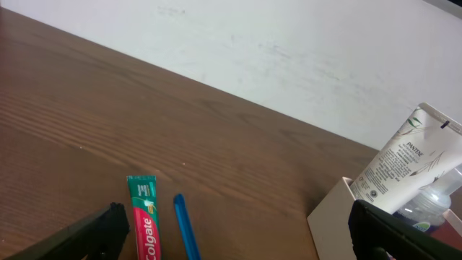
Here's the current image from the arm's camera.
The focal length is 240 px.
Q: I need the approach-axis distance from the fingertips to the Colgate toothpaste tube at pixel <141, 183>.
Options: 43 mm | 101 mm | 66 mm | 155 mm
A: 155 mm
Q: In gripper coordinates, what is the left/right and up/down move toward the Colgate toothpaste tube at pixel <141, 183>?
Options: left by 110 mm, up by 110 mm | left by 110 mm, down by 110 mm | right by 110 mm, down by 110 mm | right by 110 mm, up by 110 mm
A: left by 110 mm, down by 110 mm
